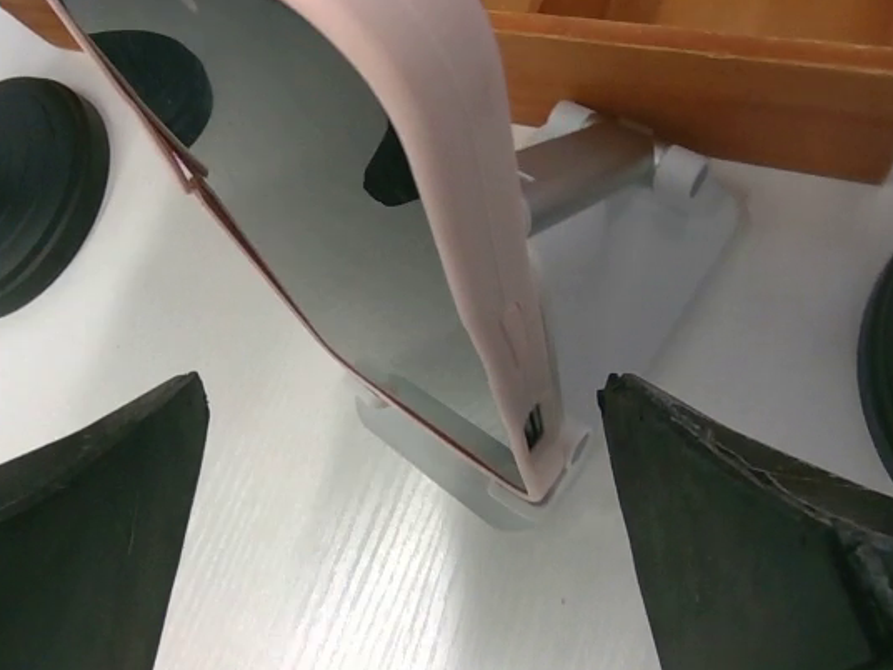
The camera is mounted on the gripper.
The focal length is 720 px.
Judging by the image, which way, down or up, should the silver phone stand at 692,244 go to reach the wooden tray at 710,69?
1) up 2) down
1) up
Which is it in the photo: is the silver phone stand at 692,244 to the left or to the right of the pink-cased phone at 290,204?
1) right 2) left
1) right
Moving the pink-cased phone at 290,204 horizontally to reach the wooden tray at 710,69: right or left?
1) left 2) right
2) right
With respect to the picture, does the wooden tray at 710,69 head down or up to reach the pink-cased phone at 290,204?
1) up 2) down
2) down
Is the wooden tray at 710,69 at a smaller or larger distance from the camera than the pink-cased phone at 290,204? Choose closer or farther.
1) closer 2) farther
2) farther
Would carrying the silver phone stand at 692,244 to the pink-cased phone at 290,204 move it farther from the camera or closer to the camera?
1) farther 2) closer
2) closer
